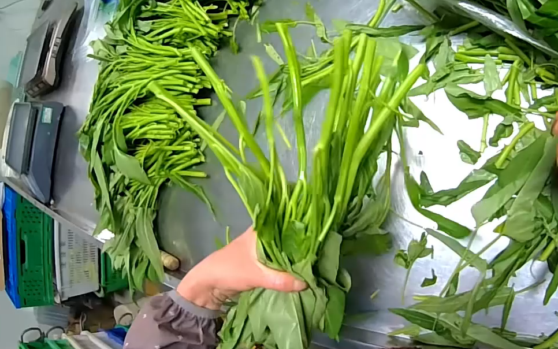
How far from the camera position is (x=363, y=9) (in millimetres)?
483

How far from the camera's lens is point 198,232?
0.701 metres

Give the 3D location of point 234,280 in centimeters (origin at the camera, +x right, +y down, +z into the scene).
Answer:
(-4.5, 10.3, 33.5)

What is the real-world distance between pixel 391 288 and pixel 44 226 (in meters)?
1.703

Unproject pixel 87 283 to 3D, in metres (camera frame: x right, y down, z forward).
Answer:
(-1.053, 0.596, 1.655)

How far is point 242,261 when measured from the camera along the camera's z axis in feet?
1.111

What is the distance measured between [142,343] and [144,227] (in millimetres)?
369

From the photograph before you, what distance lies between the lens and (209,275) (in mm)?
344

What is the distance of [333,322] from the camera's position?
34.5cm

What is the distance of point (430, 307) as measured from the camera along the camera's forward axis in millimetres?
400

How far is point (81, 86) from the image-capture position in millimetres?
1049

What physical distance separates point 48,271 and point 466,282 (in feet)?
6.110

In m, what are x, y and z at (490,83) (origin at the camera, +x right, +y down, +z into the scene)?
(0.264, -0.113, 0.377)

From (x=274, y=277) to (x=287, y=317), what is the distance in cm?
4.1

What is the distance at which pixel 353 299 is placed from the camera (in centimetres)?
46.1

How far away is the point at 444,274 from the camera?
39.5cm
